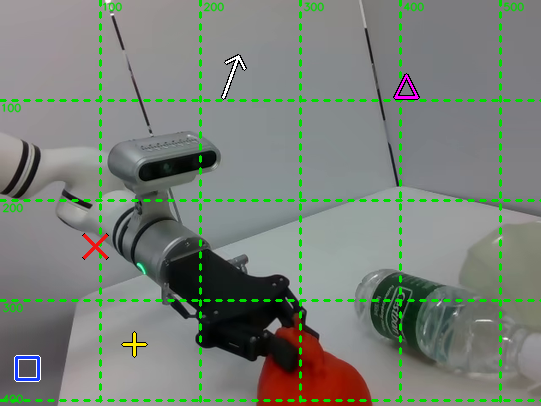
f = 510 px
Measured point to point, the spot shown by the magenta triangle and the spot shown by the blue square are 770 mm apart.
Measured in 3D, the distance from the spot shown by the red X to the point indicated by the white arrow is 390 mm.
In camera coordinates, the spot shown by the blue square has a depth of 841 mm.
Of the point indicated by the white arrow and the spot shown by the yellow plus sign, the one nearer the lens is the spot shown by the yellow plus sign.
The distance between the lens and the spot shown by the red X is 840 mm.
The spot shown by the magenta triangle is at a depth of 837 mm.
